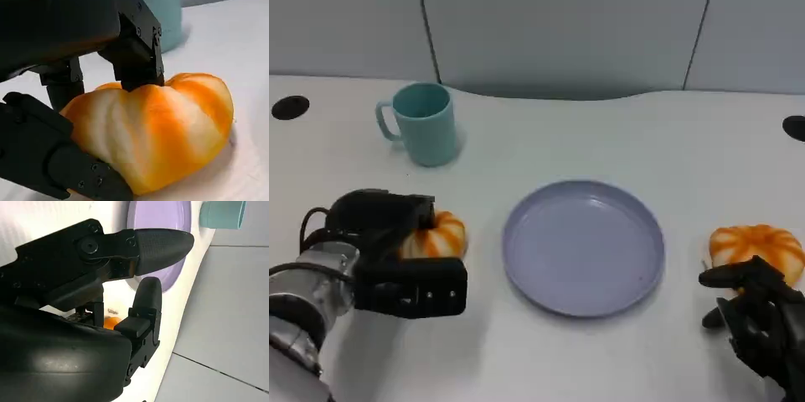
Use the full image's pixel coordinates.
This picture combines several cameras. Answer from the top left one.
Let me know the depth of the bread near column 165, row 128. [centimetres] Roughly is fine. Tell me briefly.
Close to 12 centimetres.
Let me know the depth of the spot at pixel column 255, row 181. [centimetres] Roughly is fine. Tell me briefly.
Close to 13 centimetres.
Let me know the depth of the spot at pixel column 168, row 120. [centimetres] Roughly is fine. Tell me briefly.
Close to 12 centimetres.
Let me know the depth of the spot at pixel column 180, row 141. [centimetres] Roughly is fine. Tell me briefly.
Close to 12 centimetres.
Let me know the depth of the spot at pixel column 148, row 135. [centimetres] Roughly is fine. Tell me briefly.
Close to 12 centimetres.
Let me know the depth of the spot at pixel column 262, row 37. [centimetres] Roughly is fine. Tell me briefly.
Close to 25 centimetres.
